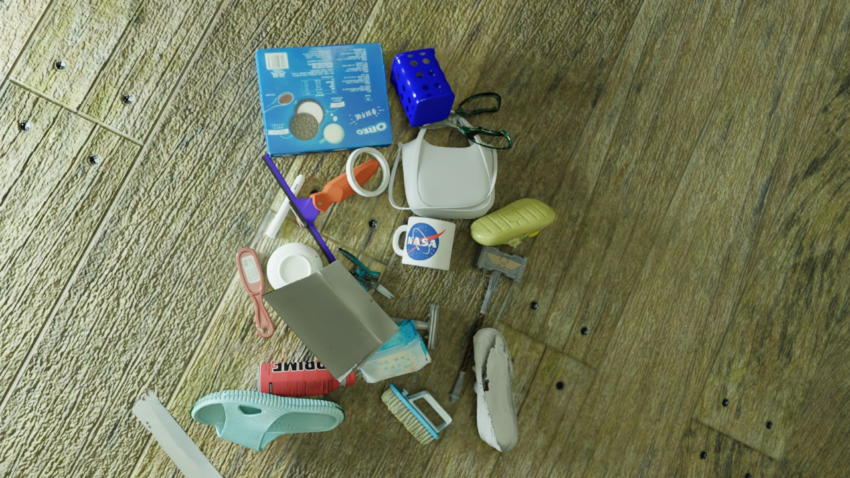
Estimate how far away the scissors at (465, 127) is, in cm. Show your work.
Edges: (429, 123), (510, 148)
True size across the view: about 16.9 cm
Size in the image = sqrt((510 - 429)^2 + (148 - 123)^2) = 85 px
Focal length: about 610 px
Depth = focal length * true size / size in the image = 610 * 16.9 / 85 = 121.3 cm
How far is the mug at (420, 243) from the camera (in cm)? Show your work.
Edges: (392, 237), (453, 246)
True size across the view: about 11.8 cm
Size in the image = sqrt((453 - 392)^2 + (246 - 237)^2) = 62 px
Depth = focal length * true size / size in the image = 610 * 11.8 / 62 = 116.1 cm
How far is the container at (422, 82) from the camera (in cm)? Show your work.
Edges: (406, 51), (437, 122)
True size across the view: about 14.7 cm
Size in the image = sqrt((437 - 406)^2 + (122 - 51)^2) = 77 px
Depth = focal length * true size / size in the image = 610 * 14.7 / 77 = 116.5 cm
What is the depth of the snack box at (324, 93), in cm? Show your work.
Edges: (260, 104), (387, 91)
True size across the view: about 24.1 cm
Size in the image = sqrt((387 - 260)^2 + (104 - 91)^2) = 128 px
Depth = focal length * true size / size in the image = 610 * 24.1 / 128 = 114.9 cm
